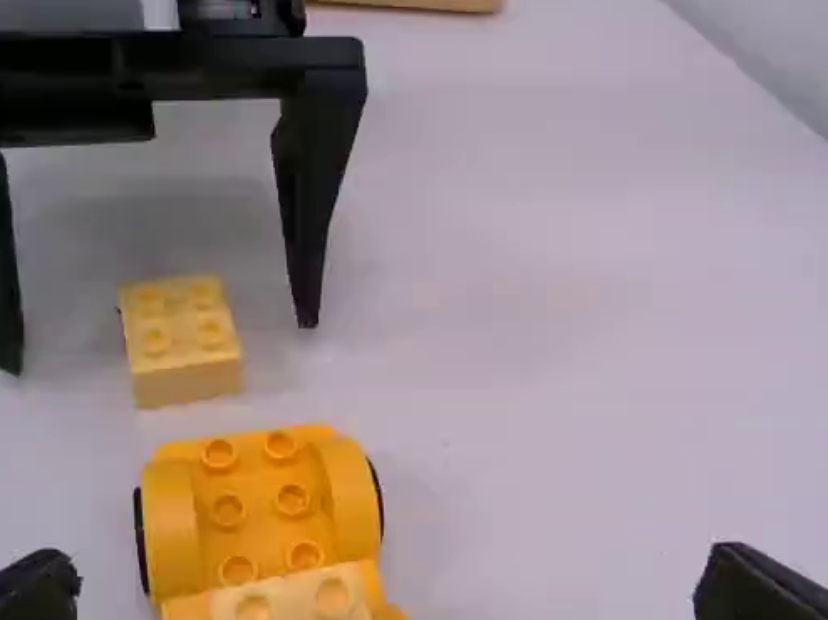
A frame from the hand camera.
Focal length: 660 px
Query: How far do you have to raise or lower the gripper, in its own frame, to point straight at the straight crossbar @ (153, 71)? Answer in millimetres. Use signs: + is down.
Result: -62
Query: Check whether the straight crossbar @ (153, 71) lies right of the TCP. True or false?
Result: false
Query: How far is the straight crossbar @ (153, 71) from where the picture was taken? Answer in millimetres.
Result: 172
